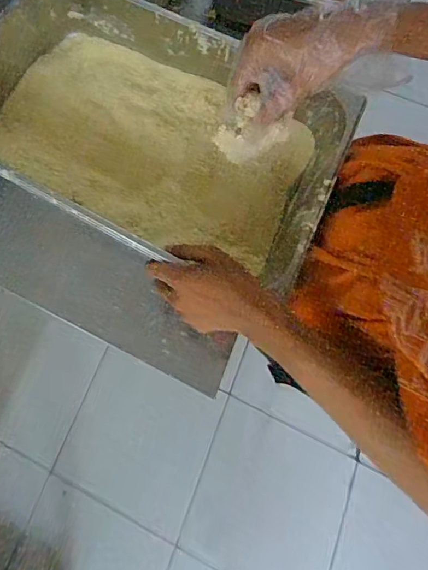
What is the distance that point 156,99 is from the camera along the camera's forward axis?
0.66 metres

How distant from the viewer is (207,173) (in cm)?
66.2

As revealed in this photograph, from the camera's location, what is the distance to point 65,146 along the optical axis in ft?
2.09

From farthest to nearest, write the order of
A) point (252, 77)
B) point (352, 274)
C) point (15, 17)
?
point (15, 17) > point (352, 274) > point (252, 77)

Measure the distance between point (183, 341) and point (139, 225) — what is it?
0.18 m

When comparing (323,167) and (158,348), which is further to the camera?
(158,348)

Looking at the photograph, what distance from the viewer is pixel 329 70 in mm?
352

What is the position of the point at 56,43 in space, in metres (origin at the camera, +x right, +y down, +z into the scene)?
(-0.279, -0.419, 0.658)

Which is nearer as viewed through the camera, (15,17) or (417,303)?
(417,303)

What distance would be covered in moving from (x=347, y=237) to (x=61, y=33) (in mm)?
578

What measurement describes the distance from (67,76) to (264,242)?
42.4cm

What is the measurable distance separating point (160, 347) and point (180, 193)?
0.733 ft

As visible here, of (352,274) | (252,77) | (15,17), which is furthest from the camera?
(15,17)

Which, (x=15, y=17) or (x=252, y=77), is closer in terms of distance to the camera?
(x=252, y=77)

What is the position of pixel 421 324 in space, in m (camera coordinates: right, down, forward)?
(0.158, 0.020, 0.387)

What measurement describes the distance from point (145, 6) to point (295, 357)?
1.628ft

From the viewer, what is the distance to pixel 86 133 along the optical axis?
642 mm

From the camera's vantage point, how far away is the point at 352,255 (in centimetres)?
51.9

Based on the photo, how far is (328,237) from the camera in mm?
547

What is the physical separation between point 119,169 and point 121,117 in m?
0.09

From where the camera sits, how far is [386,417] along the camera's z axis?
1.516 feet

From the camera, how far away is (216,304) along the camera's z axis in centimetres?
50.8

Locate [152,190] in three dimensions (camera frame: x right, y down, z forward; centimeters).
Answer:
(-9.3, -14.4, 63.9)
